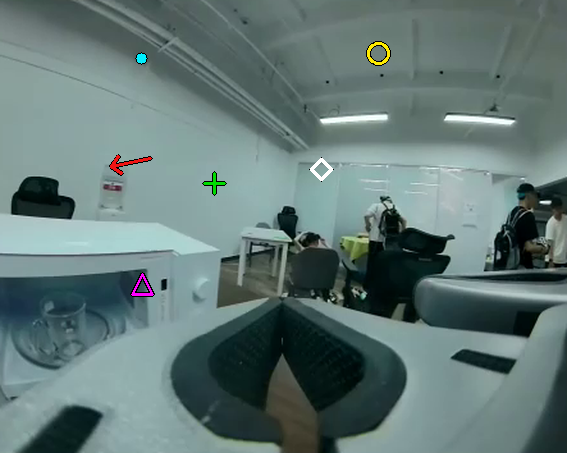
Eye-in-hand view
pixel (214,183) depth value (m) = 2.9
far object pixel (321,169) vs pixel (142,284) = pixel (321,169)
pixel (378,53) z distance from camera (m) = 2.1
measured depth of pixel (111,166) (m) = 1.5
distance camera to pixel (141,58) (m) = 1.5
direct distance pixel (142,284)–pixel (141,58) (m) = 2.8
